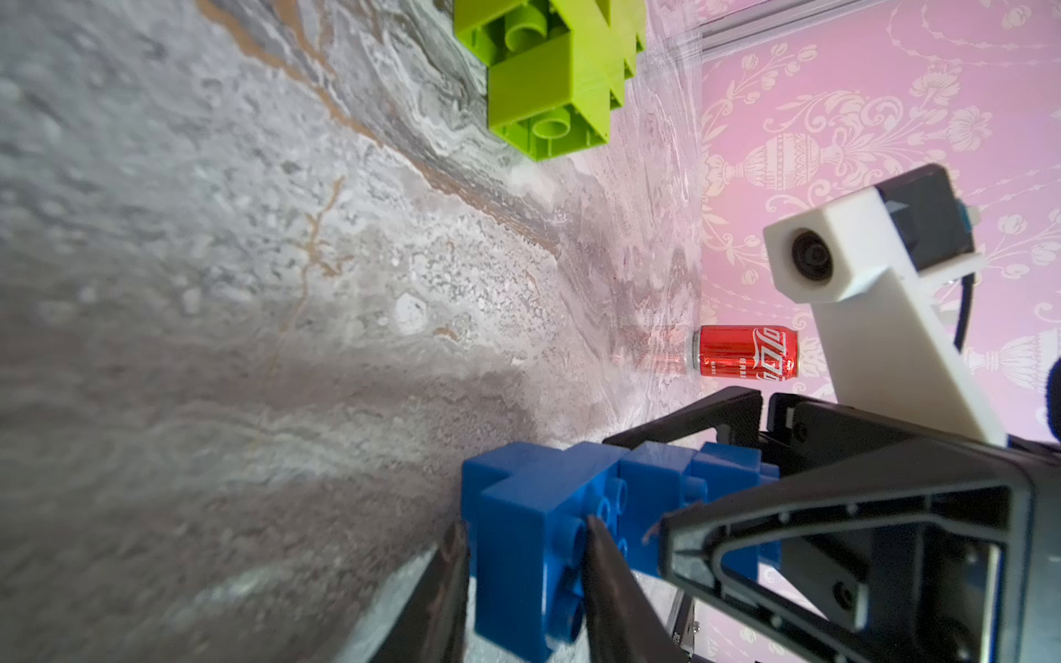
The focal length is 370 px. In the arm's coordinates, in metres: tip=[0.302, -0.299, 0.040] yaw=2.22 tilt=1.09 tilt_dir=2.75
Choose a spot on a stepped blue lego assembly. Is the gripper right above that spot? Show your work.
Stepped blue lego assembly: pixel (532, 489)
Going straight down, the gripper lands at: (527, 536)
Error right in the picture ≈ 0.000 m
Error up in the picture ≈ 0.011 m
Picture right, in the arm's axes = (cos(yaw), sin(yaw)) = (cos(2.22), sin(2.22)) = (-0.605, 0.797)
Picture up, in the arm's axes = (-sin(yaw), cos(yaw)) = (-0.797, -0.605)
Move = error right × picture right + error up × picture up = 0.000 × (-0.605, 0.797) + 0.011 × (-0.797, -0.605) = (-0.009, -0.007) m
Goal = tip + move = (0.302, -0.299) + (-0.009, -0.007) = (0.293, -0.306) m
Distance to move = √((-0.009)² + (-0.007)²) = 0.011 m
Lined up (within 0.02 m)? 0.011 < 0.02, so yes
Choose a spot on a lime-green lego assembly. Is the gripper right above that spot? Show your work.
Lime-green lego assembly: pixel (557, 51)
Going straight down, the gripper lands at: (527, 536)
Error right in the picture ≈ 0.018 m
Error up in the picture ≈ 0.126 m
Picture right, in the arm's axes = (cos(yaw), sin(yaw)) = (cos(2.22), sin(2.22)) = (-0.605, 0.797)
Picture up, in the arm's axes = (-sin(yaw), cos(yaw)) = (-0.797, -0.605)
Move = error right × picture right + error up × picture up = 0.018 × (-0.605, 0.797) + 0.126 × (-0.797, -0.605) = (-0.111, -0.062) m
Goal = tip + move = (0.302, -0.299) + (-0.111, -0.062) = (0.191, -0.361) m
Distance to move = √((-0.111)² + (-0.062)²) = 0.127 m
Lined up (within 0.02 m)? 0.127 ≥ 0.02, so no
